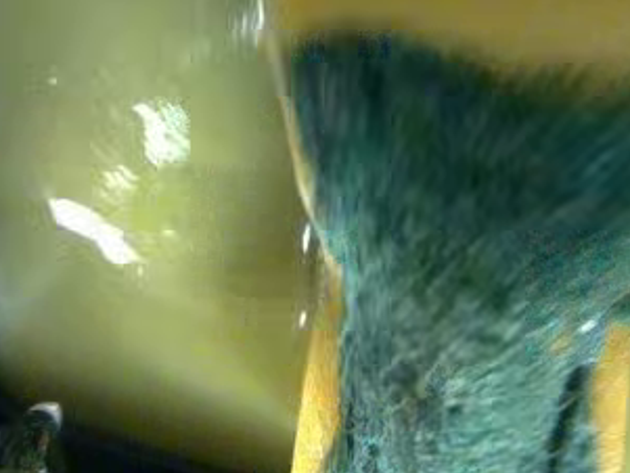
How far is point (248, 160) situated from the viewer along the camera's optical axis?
3.65 inches

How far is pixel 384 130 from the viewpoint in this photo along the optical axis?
0.212 feet

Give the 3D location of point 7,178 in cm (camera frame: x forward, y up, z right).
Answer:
(10.4, 0.8, -4.4)

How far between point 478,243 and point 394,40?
0.84 inches

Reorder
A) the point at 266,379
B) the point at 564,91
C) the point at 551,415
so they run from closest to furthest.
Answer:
the point at 564,91 < the point at 551,415 < the point at 266,379

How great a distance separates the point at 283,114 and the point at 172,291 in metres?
0.041

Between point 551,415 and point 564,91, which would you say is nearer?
point 564,91

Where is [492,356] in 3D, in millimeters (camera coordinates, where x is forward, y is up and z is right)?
(72, -13, 19)

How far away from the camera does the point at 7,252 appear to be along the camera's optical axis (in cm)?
11.5

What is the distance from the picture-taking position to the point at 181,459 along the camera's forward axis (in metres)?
0.150

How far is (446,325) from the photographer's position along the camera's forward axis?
72 mm

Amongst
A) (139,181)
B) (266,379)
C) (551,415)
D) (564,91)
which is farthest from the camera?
(266,379)

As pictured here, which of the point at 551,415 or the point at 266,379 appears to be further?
the point at 266,379

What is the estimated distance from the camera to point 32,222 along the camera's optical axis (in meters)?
0.109

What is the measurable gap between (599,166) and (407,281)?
0.076 feet

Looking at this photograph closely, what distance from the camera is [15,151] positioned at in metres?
0.100

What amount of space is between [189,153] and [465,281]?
0.044 m

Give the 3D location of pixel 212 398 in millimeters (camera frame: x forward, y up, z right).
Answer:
(133, -31, -19)

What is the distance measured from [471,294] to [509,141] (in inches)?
0.68

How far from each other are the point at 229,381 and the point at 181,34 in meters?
0.068

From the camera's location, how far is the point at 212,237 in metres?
0.104

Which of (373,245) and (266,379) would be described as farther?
(266,379)

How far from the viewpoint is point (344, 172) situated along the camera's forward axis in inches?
2.71
